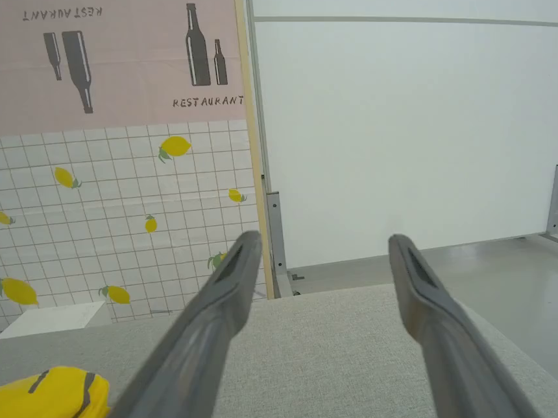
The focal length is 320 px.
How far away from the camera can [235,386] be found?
12.20 inches

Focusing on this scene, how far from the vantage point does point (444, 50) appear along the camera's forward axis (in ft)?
3.192

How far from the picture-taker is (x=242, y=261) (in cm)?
9.5

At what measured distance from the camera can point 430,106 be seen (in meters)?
1.018

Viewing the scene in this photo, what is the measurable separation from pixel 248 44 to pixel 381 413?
0.847m

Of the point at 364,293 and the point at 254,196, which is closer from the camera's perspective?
the point at 364,293

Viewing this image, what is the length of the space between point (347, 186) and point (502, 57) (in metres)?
0.682

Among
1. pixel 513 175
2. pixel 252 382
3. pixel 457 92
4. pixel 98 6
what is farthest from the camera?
pixel 513 175

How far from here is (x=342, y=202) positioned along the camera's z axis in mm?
1087

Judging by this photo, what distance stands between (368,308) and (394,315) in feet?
0.120

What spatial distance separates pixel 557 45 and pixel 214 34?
3.768ft

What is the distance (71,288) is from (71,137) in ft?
1.343

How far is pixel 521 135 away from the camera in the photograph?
1.065 metres

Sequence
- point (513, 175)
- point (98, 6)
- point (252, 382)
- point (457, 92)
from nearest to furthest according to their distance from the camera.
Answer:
1. point (252, 382)
2. point (98, 6)
3. point (457, 92)
4. point (513, 175)

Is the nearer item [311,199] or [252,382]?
[252,382]

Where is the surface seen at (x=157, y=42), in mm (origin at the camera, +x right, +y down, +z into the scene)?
(-279, -388, 770)

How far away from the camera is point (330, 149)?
1036 mm

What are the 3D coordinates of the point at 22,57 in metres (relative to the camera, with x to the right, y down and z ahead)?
(-0.577, -0.343, 0.760)

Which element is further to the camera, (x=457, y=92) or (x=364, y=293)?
(x=457, y=92)

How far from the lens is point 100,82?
30.92 inches

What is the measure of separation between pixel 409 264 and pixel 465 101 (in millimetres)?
1171

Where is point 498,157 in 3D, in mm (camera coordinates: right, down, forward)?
(803, -190, 1081)

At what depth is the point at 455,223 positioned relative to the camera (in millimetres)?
1141
